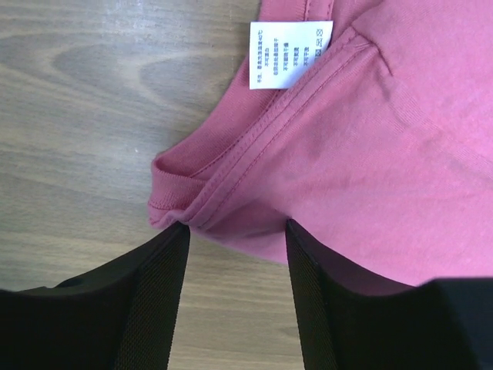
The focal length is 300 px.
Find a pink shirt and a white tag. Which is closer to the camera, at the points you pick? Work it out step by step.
Pink shirt: at (372, 153), depth ≈ 14.1 cm
White tag: at (285, 48), depth ≈ 11.9 cm
Compare the depths: 11.9 < 14.1
Answer: white tag
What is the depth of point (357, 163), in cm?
14.3
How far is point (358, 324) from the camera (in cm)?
5.3
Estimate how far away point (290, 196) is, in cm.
14.9
